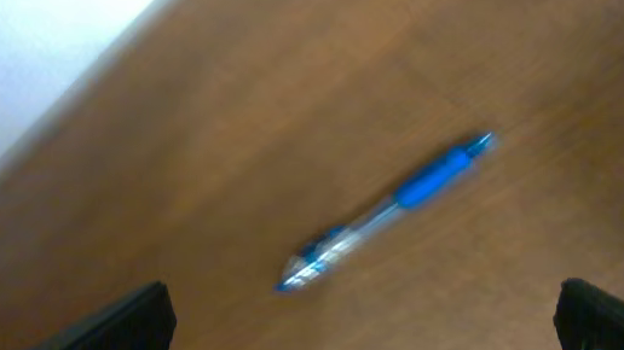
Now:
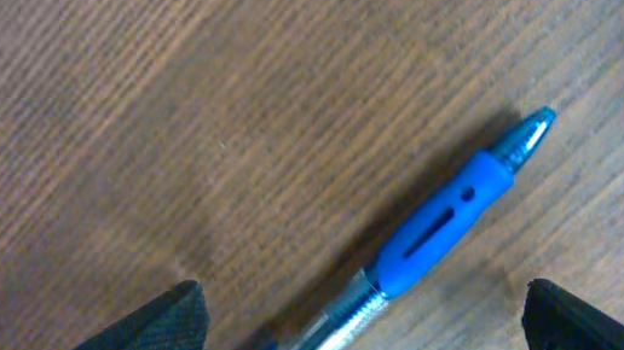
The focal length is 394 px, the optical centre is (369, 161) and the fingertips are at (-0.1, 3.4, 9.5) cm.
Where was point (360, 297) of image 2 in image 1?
[385, 206]
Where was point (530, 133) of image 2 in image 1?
[483, 142]
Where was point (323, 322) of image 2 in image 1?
[366, 216]
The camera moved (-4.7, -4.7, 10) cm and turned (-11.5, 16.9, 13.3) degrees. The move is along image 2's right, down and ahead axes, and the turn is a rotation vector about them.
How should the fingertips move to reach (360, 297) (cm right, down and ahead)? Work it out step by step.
Match in image 1: (385, 206)
Lens distortion: small
Without the rotation = (385, 206) rotated by (11.5, -16.9, -13.3) degrees = (268, 136)
Disparity in y = 136 - 297 = -161 px
Pixels from centre = 136 - 161 = -25 px
Depth = (focal length · move down - pixels from centre · move ahead) / disparity = (394 · (-4.7) - (-25) · 10) / (-161) = (-1851.8 - (-250)) / (-161) = -1601.8 / (-161) = 9.9 cm
Right of the camera = (x - centre x) · depth / focal length = (360 - 369) · 9.9 / 394 = -0.2 cm
Down from the camera = (y - centre y) · depth / focal length = (297 - 161) · 9.9 / 394 = 3.4 cm
Offset = (right, down, depth) - fingertips = (-0.2, 3.4, 9.9) - (-0.1, 3.4, 9.5) = (-0.1, 0.0, 0.4) cm
Would closing now pinch that exact spot? yes
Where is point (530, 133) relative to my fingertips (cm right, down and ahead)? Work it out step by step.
Match in image 1: (483, 142)
Lens distortion: small
Without the rotation = (483, 142) rotated by (11.5, -16.9, -13.3) degrees = (350, 51)
Disparity in x = 350 - 530 = -180 px
Pixels from centre = 350 - 369 = -19 px
Depth = (focal length · move right - pixels from centre · move ahead) / disparity = (394 · (-4.7) - (-19) · 10) / (-180) = (-1851.8 - (-190)) / (-180) = -1661.8 / (-180) = 9.2 cm
Right of the camera = (x - centre x) · depth / focal length = (530 - 369) · 9.2 / 394 = 3.8 cm
Down from the camera = (y - centre y) · depth / focal length = (133 - 161) · 9.2 / 394 = -0.7 cm
Offset = (right, down, depth) - fingertips = (3.8, -0.7, 9.2) - (-0.1, 3.4, 9.5) = (3.9, -4.1, -0.3) cm
Would closing now pinch that exact spot? no
